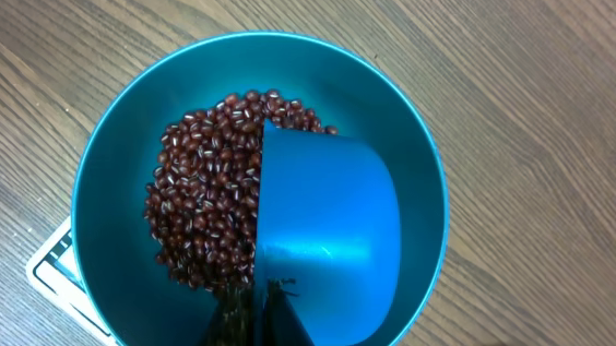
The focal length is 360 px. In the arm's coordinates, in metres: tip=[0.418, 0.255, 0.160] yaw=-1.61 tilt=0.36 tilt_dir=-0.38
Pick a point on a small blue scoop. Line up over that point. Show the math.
Small blue scoop: pixel (328, 221)
Spot straight below the gripper: (241, 221)
Offset right in the picture ≈ 0.019 m
Offset up in the picture ≈ 0.022 m
Picture right, in the arm's axes = (cos(yaw), sin(yaw)) = (cos(-1.61), sin(-1.61)) = (-0.039, -0.999)
Picture up, in the arm's axes = (-sin(yaw), cos(yaw)) = (0.999, -0.039)
Move = offset right × picture right + offset up × picture up = 0.019 × (-0.039, -0.999) + 0.022 × (0.999, -0.039) = (0.021, -0.020) m
New position = tip + move = (0.418, 0.255) + (0.021, -0.020) = (0.439, 0.235) m
Length of the move = √(0.021² + (-0.020)²) = 0.029 m
Lined up before moving (within 0.02 m)? 0.029 ≥ 0.02, so no
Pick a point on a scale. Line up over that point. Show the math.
Scale: pixel (51, 266)
Spot straight below the gripper: (241, 221)
Offset right in the picture ≈ -0.122 m
Offset up in the picture ≈ -0.039 m
Picture right, in the arm's axes = (cos(yaw), sin(yaw)) = (cos(-1.61), sin(-1.61)) = (-0.039, -0.999)
Picture up, in the arm's axes = (-sin(yaw), cos(yaw)) = (0.999, -0.039)
Move = offset right × picture right + offset up × picture up = -0.122 × (-0.039, -0.999) + (-0.039) × (0.999, -0.039) = (-0.034, 0.123) m
New position = tip + move = (0.418, 0.255) + (-0.034, 0.123) = (0.384, 0.378) m
Length of the move = √((-0.034)² + 0.123²) = 0.128 m
Lined up before moving (within 0.02 m)? 0.128 ≥ 0.02, so no
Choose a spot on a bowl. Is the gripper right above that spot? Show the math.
Bowl: pixel (155, 313)
Spot straight below the gripper: (241, 221)
Offset right in the picture ≈ -0.044 m
Offset up in the picture ≈ -0.045 m
Picture right, in the arm's axes = (cos(yaw), sin(yaw)) = (cos(-1.61), sin(-1.61)) = (-0.039, -0.999)
Picture up, in the arm's axes = (-sin(yaw), cos(yaw)) = (0.999, -0.039)
Move = offset right × picture right + offset up × picture up = -0.044 × (-0.039, -0.999) + (-0.045) × (0.999, -0.039) = (-0.043, 0.046) m
New position = tip + move = (0.418, 0.255) + (-0.043, 0.046) = (0.375, 0.301) m
Length of the move = √((-0.043)² + 0.046²) = 0.063 m
Lined up (within 0.02 m)? 0.063 ≥ 0.02, so no
